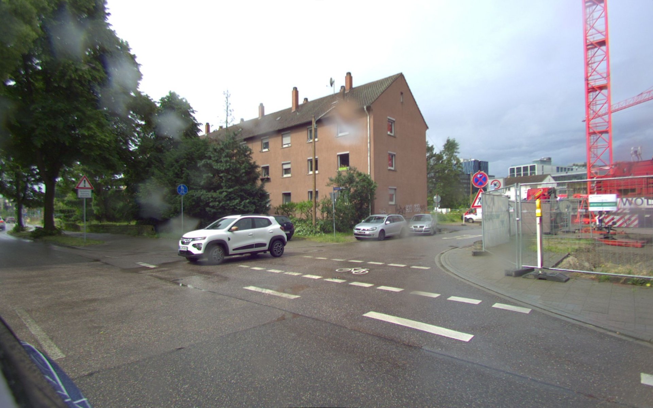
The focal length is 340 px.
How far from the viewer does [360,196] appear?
2405cm

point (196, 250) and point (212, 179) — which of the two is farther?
point (212, 179)

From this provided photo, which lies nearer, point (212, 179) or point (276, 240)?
point (276, 240)

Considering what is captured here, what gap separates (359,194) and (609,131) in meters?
30.4

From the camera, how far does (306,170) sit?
1183 inches

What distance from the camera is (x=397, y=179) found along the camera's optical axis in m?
27.9

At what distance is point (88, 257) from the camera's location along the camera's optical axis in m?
11.9

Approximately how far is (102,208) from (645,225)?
53065mm

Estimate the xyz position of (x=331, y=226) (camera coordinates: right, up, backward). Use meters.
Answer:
(0.66, -1.51, -22.06)

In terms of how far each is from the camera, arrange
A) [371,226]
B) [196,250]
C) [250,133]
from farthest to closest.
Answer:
[250,133] → [371,226] → [196,250]

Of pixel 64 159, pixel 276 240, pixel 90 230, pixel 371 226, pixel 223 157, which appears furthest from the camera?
pixel 90 230

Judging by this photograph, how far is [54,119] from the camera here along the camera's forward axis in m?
22.5

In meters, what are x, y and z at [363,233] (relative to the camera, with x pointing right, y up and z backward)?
(2.37, -1.68, -18.99)

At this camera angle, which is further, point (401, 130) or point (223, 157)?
point (401, 130)

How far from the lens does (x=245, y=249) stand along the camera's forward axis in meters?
11.0

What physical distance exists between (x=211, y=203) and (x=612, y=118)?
38.9 m

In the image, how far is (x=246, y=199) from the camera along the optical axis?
2422 cm

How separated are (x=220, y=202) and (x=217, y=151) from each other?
3776mm

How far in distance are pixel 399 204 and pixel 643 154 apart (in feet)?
48.8

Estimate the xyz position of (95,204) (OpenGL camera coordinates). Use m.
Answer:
(-29.50, -0.22, -44.32)

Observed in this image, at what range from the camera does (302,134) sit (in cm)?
3040

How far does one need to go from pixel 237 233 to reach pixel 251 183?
13456 mm

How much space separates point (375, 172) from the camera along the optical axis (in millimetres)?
25495
